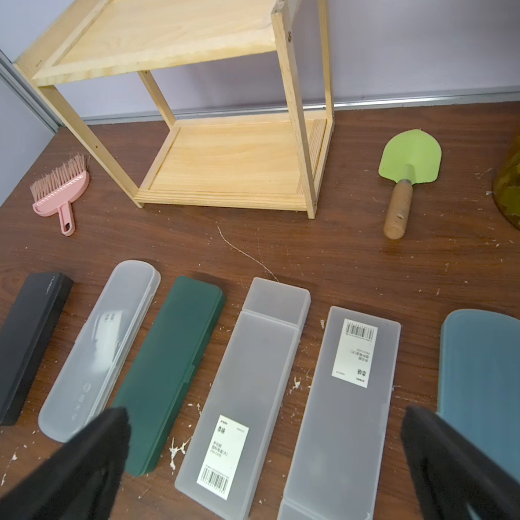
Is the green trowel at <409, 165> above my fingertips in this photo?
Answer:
Yes
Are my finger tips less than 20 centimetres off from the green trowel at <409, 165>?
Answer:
No
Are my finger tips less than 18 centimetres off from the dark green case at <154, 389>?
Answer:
No
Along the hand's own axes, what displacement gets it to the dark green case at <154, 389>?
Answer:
Left 11.6 centimetres / down 18.9 centimetres / forward 17.6 centimetres
